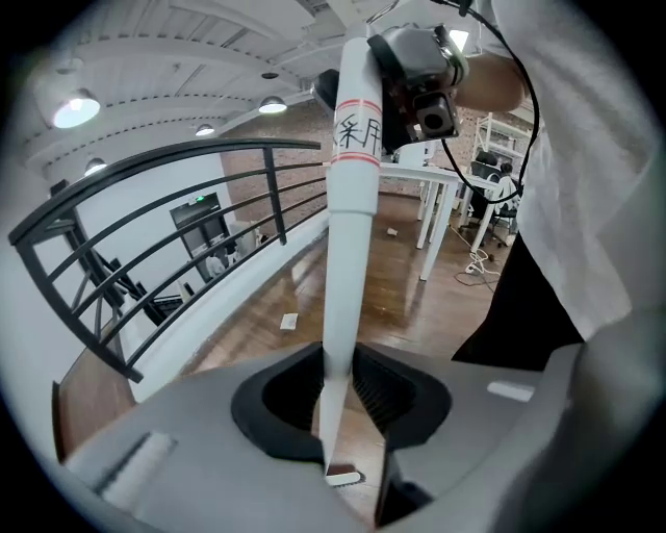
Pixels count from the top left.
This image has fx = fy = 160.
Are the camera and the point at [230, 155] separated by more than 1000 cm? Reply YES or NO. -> NO.
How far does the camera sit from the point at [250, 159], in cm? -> About 426.9 cm.
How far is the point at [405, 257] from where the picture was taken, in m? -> About 1.372 m.
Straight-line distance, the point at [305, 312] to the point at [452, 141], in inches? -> About 160.7 in.
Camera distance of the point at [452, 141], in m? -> About 2.303 m.
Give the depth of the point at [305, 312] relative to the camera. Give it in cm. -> About 92.1 cm.
